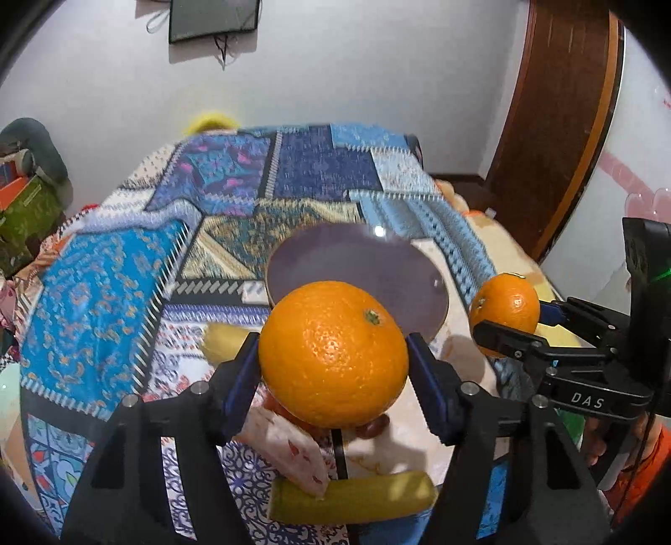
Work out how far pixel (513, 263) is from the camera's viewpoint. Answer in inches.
13.7in
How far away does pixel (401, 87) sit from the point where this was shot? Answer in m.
1.194m
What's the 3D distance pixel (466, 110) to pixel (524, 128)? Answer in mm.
522mm
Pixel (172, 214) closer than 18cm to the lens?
no
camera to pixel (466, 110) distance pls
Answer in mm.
1428mm
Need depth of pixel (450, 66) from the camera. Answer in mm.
1140mm
